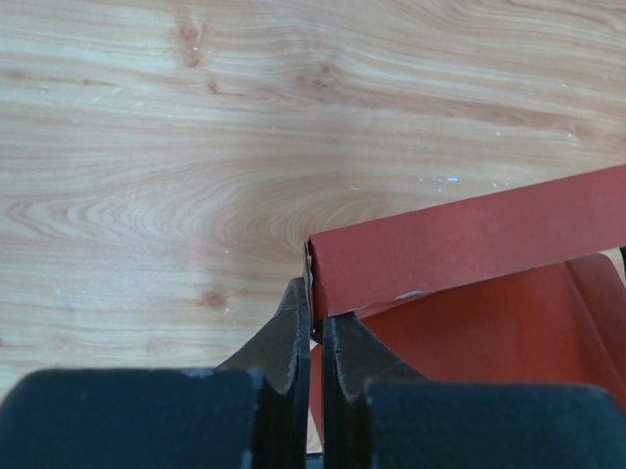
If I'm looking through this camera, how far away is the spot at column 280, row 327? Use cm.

9.9 centimeters

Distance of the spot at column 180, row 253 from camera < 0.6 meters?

yep

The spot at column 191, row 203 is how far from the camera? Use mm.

282 millimeters

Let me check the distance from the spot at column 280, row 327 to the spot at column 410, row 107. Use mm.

255 millimeters

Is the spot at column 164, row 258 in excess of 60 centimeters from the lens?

nope

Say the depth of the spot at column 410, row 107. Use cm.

31.2 centimeters

